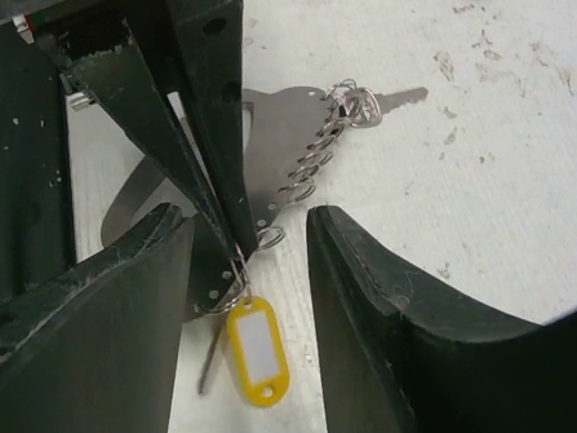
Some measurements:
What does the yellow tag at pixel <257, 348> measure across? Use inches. 0.9 in
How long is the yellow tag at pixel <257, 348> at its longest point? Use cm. 4.7 cm
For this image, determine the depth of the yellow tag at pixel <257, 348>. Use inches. 10.0 in
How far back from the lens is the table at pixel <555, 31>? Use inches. 14.2 in
